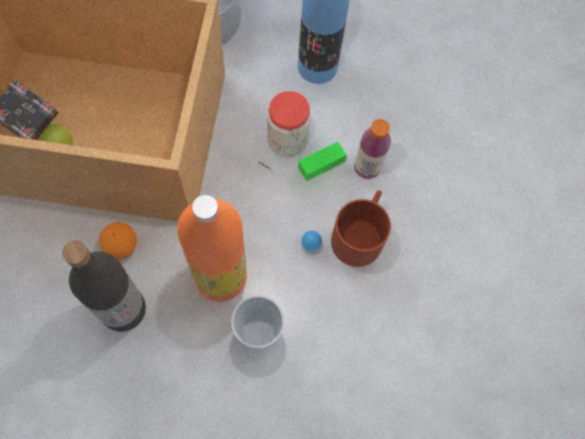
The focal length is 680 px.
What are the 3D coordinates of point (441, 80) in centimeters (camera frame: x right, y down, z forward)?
(27.5, -25.7, 127.3)

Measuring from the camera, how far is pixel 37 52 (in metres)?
1.255

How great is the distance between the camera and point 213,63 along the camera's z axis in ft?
3.646

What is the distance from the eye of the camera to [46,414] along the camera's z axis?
3.397 ft

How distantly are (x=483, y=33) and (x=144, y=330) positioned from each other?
2.743ft

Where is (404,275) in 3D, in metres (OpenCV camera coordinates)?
(0.186, 0.093, 1.137)

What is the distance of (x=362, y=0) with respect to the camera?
4.370 feet

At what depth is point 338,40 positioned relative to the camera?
1.155 metres

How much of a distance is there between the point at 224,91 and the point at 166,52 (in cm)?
12.6

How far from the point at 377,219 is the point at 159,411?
1.521 feet

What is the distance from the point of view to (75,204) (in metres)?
1.150

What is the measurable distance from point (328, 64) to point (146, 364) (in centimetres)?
60.0

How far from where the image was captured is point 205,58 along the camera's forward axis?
1.030 metres

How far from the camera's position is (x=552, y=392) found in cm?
107.9

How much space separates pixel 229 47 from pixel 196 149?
29.9 centimetres

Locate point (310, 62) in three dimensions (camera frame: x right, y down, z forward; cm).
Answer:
(3.1, -27.7, 120.4)

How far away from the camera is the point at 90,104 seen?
1226mm
